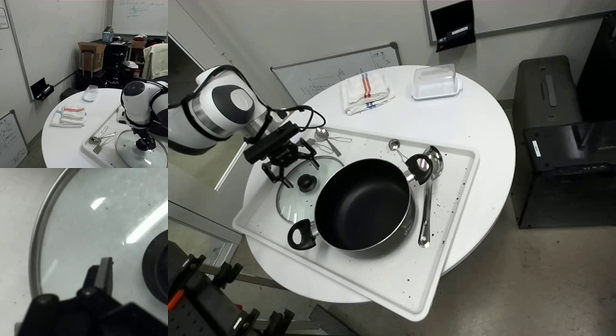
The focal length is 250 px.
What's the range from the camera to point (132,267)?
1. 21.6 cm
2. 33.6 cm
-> 1.
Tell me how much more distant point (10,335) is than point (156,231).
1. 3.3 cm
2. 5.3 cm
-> 1.
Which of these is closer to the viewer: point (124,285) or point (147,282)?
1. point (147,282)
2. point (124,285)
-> 1.
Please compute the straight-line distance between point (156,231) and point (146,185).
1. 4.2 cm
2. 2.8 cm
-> 1.
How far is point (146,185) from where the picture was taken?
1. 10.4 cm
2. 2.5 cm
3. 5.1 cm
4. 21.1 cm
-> 4.
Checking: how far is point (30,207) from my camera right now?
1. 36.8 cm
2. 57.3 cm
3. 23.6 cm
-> 3.
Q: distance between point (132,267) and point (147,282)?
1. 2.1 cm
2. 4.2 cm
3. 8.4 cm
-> 2.
